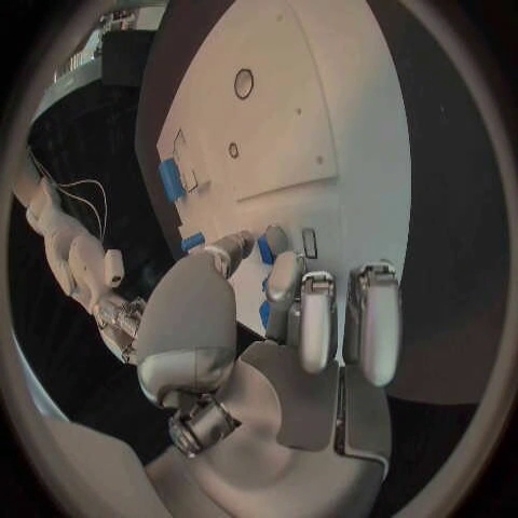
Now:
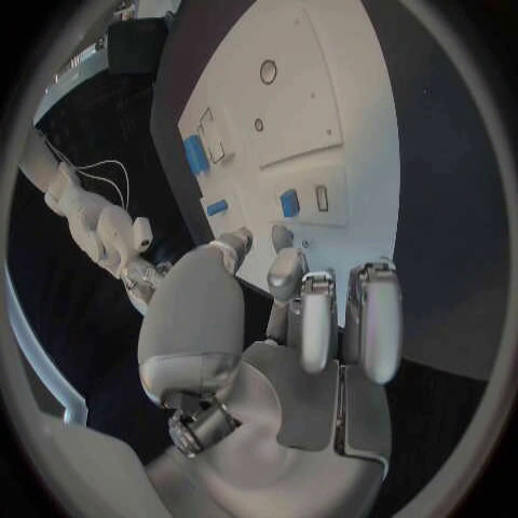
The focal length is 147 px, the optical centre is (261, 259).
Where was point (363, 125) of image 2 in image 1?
[364, 151]
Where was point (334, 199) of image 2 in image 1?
[324, 244]
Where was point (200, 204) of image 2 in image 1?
[179, 234]
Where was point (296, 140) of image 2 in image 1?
[277, 170]
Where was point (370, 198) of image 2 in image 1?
[370, 244]
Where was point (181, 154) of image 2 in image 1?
[161, 178]
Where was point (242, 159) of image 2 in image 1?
[217, 189]
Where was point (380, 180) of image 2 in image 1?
[384, 223]
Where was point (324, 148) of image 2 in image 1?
[313, 181]
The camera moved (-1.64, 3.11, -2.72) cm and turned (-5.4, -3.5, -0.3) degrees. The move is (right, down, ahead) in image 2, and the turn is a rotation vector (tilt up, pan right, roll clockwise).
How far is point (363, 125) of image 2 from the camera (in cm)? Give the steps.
In image 1: (364, 151)
Lens distortion: too large to triangulate
Depth ≈ 9.3 cm
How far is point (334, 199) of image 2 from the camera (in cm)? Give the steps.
In image 1: (324, 244)
Lens distortion: too large to triangulate
Depth ≈ 14.2 cm
